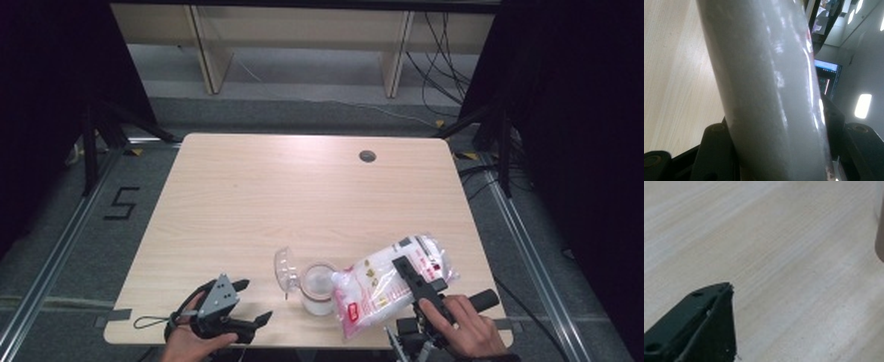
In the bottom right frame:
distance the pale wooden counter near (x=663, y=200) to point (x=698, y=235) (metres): 0.044
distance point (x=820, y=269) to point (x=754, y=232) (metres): 0.048
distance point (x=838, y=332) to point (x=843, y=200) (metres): 0.096
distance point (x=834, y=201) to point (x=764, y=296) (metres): 0.082
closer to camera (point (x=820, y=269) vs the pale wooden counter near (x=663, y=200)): point (x=820, y=269)
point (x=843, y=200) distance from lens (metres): 0.211
